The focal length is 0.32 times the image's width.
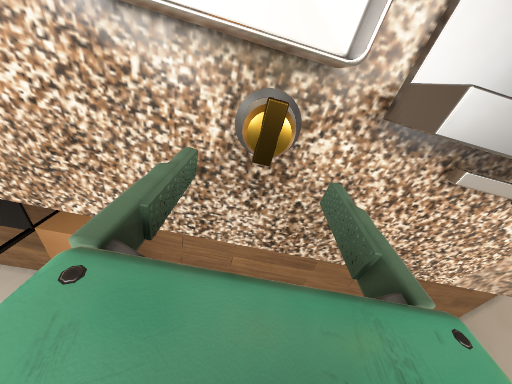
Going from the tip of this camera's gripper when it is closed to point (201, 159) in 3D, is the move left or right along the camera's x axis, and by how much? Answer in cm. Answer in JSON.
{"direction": "left", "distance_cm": 6.4}

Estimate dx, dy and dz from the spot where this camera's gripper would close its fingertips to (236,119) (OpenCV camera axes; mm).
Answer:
(-23, -53, 15)

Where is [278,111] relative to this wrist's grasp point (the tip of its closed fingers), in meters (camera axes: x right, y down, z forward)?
(0.010, -0.046, -0.018)

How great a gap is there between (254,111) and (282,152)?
0.038m

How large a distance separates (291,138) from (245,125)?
3.7cm

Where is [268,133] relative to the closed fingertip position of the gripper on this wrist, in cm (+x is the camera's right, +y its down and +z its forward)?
(0.3, -3.3, -1.0)

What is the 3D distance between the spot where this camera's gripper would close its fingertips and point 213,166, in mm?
75

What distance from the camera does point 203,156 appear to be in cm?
19.2

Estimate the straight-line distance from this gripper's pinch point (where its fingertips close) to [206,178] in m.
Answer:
0.086

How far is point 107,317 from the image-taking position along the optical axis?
1.32 inches

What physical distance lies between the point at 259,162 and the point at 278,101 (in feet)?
0.152

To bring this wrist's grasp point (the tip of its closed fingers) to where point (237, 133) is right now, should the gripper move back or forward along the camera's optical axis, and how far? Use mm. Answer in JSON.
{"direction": "forward", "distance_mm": 22}

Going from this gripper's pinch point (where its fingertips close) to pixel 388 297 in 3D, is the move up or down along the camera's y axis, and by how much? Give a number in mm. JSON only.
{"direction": "down", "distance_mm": 52}

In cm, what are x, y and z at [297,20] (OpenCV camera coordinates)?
(3.0, -12.3, 13.1)

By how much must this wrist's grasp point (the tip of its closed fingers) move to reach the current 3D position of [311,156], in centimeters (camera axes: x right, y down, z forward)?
(5.1, -2.6, 4.3)

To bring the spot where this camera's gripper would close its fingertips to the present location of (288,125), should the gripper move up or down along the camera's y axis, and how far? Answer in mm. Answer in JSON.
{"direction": "up", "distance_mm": 38}

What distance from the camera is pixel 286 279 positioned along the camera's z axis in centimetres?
179.7

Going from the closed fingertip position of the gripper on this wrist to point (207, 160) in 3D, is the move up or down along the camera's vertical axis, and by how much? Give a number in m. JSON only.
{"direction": "up", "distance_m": 0.023}

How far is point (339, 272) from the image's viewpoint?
5.634 ft

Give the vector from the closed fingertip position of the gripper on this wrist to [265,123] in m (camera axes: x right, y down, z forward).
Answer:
(0.001, -0.039, -0.013)
